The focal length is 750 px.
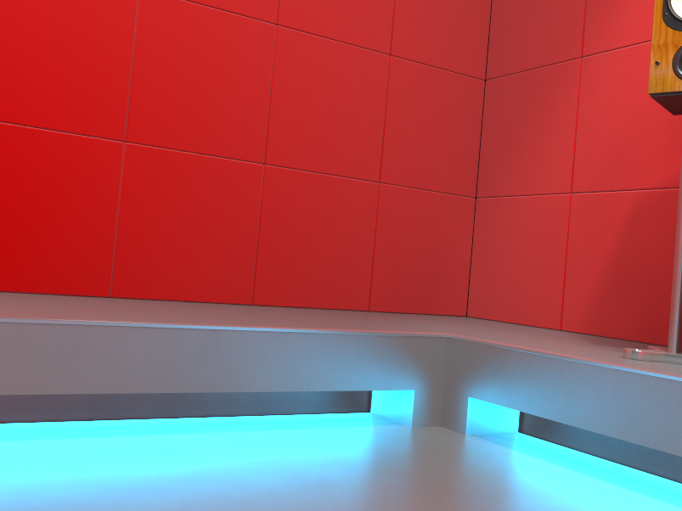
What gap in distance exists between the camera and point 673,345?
1821mm

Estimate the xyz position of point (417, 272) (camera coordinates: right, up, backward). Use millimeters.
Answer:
(305, -69, -3031)

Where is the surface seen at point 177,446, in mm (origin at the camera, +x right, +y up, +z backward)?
(-347, -406, -1596)

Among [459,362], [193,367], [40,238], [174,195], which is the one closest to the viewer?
[193,367]

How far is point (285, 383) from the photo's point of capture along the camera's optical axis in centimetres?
181

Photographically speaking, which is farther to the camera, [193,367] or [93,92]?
[93,92]

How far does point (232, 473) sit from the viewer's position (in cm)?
143

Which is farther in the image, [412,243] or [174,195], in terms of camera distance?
[412,243]

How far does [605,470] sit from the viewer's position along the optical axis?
1741mm

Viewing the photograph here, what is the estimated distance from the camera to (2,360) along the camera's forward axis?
1464 millimetres

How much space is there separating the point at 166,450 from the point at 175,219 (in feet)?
3.54

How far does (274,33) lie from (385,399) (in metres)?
1.35

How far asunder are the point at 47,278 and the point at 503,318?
171cm

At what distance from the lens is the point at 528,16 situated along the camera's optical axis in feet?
9.89

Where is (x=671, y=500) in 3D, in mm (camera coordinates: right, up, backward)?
(660, -490, -1540)

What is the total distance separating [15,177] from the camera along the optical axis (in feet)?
7.24

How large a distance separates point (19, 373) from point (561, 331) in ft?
6.24

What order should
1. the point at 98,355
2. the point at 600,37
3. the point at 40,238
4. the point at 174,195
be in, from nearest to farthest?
the point at 98,355, the point at 40,238, the point at 174,195, the point at 600,37

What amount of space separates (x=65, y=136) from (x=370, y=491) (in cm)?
149

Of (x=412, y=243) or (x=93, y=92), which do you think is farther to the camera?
(x=412, y=243)

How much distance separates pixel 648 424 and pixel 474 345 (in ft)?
1.73

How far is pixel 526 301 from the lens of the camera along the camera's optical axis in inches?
114

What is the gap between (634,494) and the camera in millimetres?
1558
